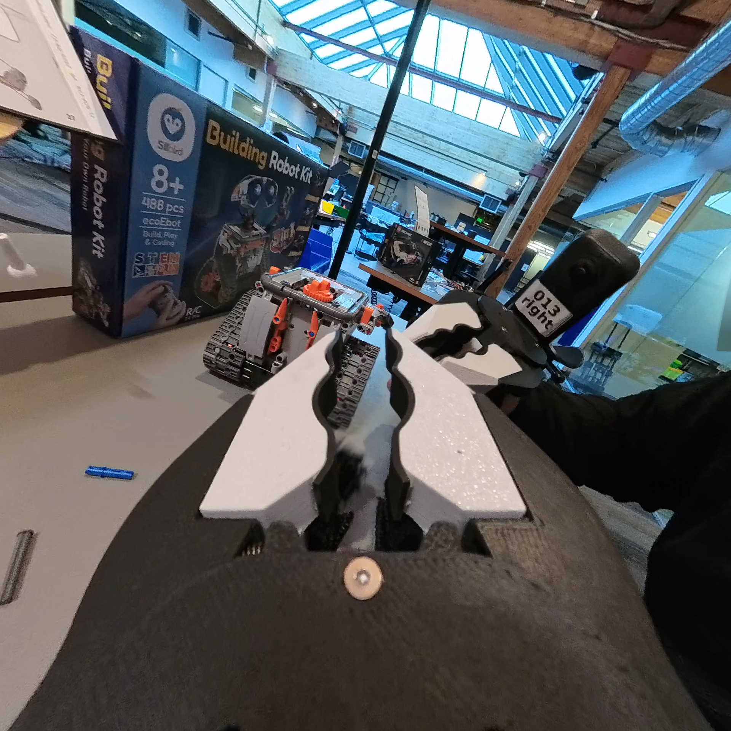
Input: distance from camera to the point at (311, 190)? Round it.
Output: 0.46 meters
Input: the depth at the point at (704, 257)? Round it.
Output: 3.14 meters
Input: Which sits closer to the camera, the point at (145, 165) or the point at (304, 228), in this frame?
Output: The point at (145, 165)
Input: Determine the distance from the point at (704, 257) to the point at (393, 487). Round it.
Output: 4.76 meters
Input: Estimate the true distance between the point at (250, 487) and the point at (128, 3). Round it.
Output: 7.88 meters
